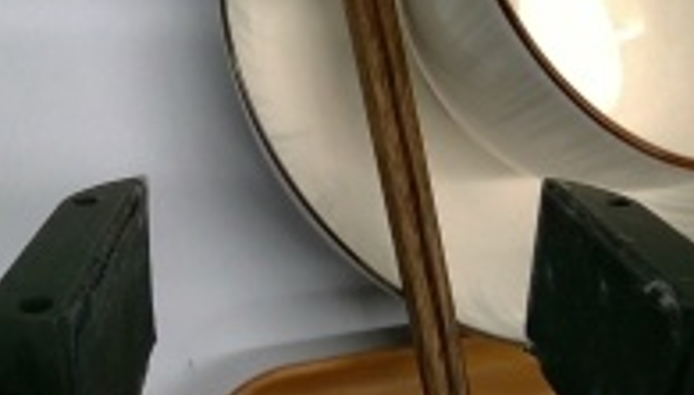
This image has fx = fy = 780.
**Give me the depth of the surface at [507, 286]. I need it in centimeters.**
It's roughly 22.3 cm from the lens.

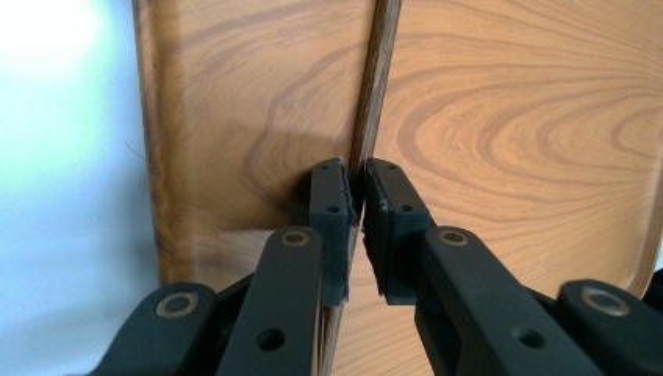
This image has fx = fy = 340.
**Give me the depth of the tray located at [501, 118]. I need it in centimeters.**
It's roughly 14.9 cm from the lens.

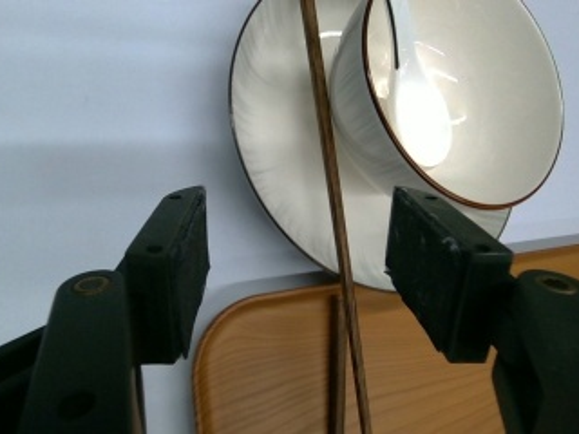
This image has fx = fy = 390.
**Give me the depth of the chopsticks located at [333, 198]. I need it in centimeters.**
It's roughly 19.1 cm from the lens.

